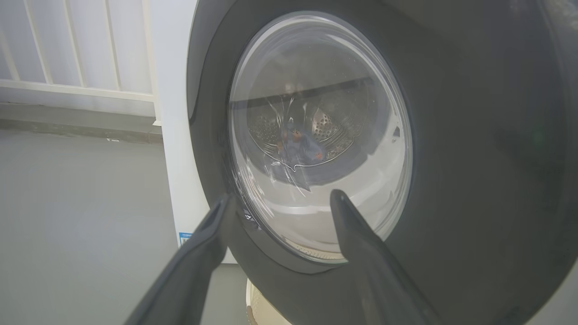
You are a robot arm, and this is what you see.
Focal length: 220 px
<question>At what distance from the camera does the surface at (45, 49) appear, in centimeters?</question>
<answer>The depth is 105.4 centimetres.</answer>
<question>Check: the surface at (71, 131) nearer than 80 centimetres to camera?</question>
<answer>No</answer>
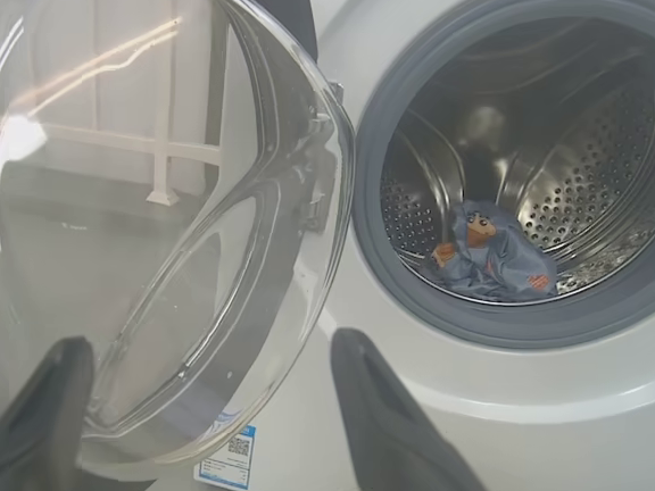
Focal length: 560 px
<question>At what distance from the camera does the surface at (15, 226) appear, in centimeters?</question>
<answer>The depth is 22.6 centimetres.</answer>
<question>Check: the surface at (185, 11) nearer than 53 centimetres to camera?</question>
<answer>Yes</answer>
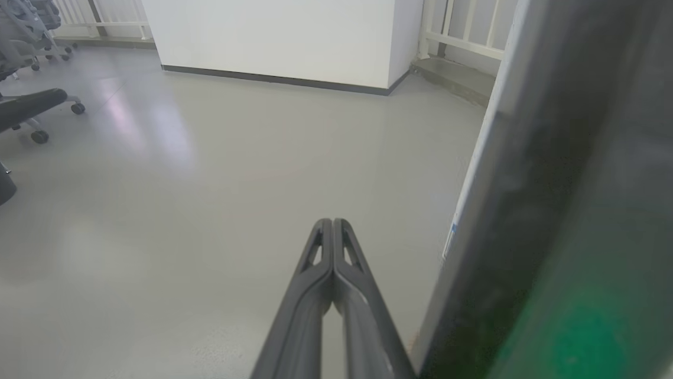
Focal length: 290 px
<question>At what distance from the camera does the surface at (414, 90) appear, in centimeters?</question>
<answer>The depth is 185.6 centimetres.</answer>
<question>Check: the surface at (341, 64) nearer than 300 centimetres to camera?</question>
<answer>Yes</answer>
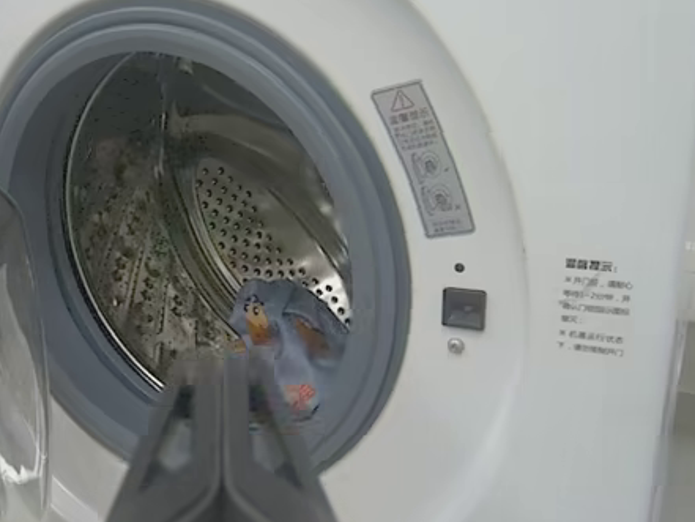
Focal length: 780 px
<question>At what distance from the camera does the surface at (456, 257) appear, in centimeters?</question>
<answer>The depth is 42.1 centimetres.</answer>
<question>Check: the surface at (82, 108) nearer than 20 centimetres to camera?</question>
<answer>No</answer>
